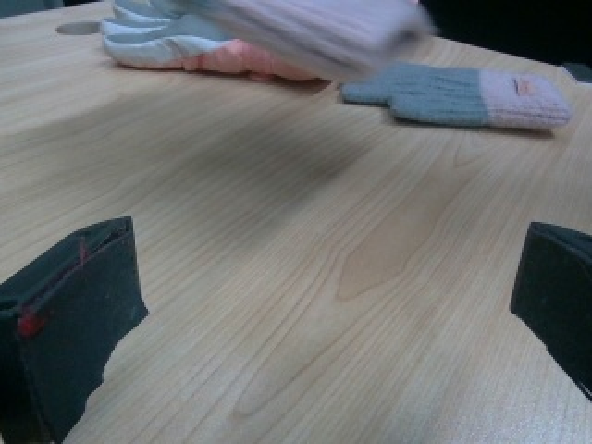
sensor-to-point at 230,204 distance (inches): 7.9
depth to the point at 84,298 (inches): 2.8
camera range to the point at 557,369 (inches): 5.6
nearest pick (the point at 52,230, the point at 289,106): point at 52,230
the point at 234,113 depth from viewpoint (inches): 10.9
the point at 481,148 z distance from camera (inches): 10.1
